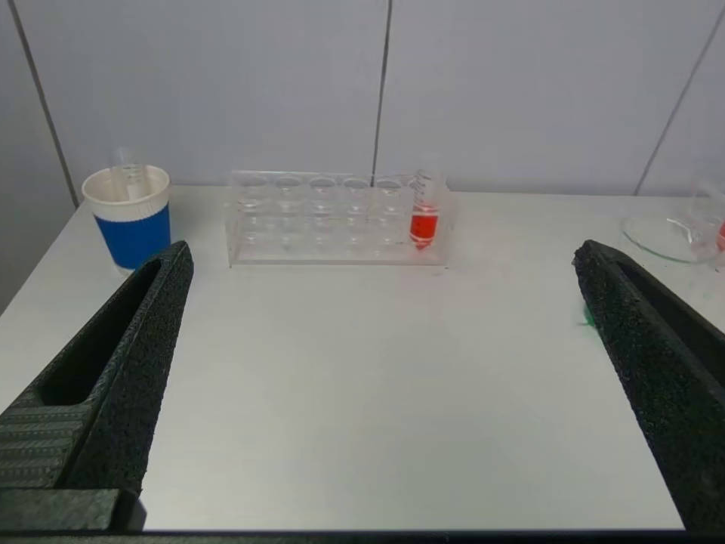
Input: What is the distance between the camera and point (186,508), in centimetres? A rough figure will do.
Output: 32
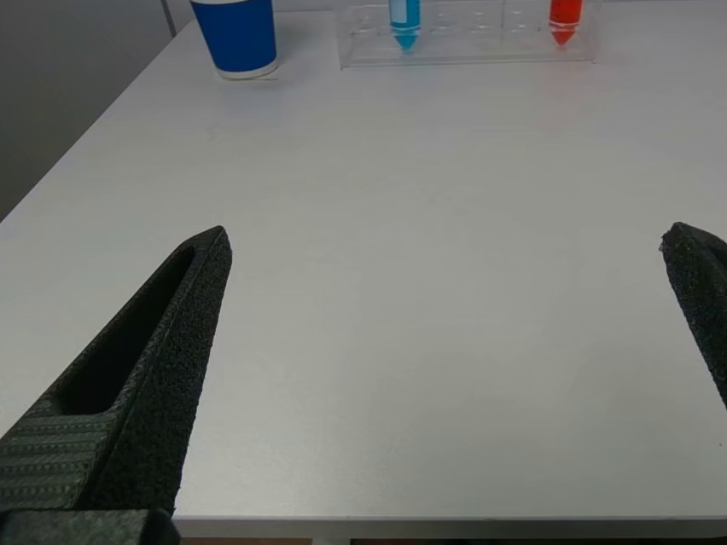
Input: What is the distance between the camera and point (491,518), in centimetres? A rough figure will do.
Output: 21
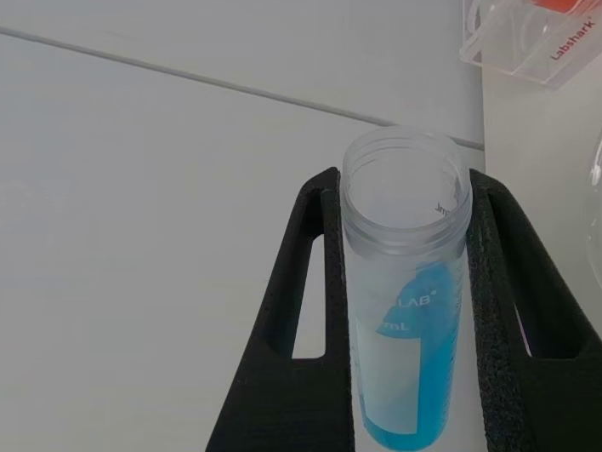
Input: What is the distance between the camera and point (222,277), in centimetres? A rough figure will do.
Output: 37
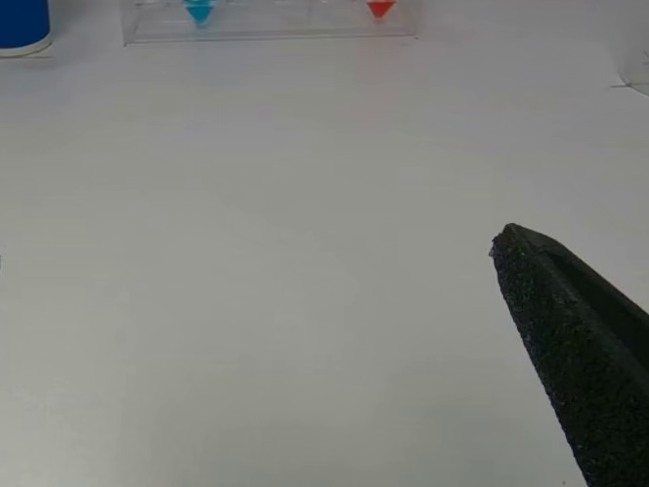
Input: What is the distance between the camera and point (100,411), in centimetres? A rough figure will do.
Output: 24
